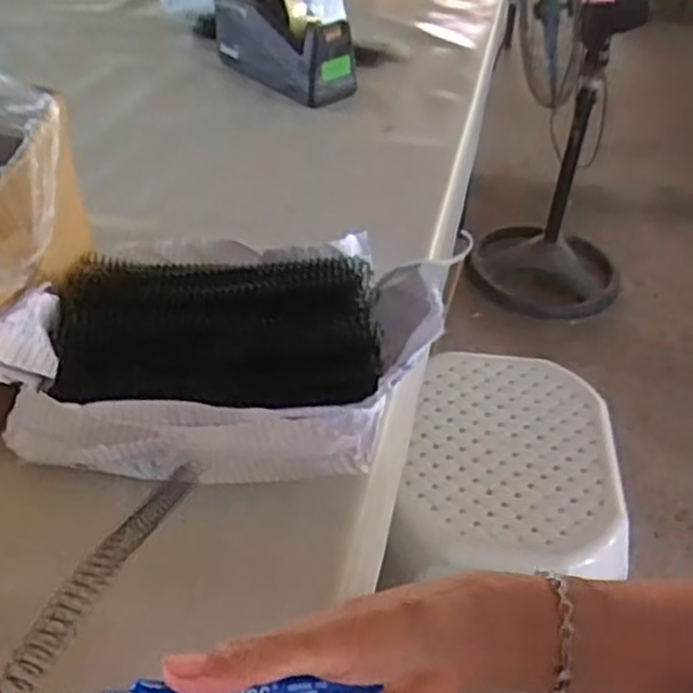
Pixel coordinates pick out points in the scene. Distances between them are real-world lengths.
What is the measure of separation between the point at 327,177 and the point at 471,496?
1.226ft

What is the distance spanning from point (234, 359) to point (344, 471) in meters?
0.123

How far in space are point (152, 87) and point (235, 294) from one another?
18.69 inches

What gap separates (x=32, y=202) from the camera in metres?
0.532

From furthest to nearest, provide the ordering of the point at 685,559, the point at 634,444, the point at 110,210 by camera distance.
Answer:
the point at 634,444 > the point at 685,559 > the point at 110,210

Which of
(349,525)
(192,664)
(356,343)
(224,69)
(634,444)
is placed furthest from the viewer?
(634,444)

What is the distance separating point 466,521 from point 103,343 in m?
0.429

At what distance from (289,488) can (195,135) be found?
1.666 feet

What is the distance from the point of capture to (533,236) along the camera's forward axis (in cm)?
193.0

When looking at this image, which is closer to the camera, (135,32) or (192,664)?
(192,664)

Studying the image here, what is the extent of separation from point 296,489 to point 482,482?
16.07 inches

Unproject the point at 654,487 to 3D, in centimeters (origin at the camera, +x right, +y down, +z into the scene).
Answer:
(56.6, 25.8, 145.3)

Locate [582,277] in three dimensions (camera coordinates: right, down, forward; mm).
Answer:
(538, -158, 1814)

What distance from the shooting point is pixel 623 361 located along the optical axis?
1678mm

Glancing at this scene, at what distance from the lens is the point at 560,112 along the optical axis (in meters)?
1.632

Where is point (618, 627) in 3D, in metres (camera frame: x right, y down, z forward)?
(0.122, 0.126, 0.353)

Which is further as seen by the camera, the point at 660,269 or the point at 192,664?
the point at 660,269

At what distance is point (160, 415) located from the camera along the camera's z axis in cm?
51.4

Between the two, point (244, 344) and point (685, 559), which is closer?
point (244, 344)

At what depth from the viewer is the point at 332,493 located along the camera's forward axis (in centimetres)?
47.9

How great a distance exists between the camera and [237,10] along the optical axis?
945 millimetres

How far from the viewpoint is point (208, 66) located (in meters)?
1.003

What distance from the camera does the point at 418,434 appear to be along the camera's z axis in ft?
2.908
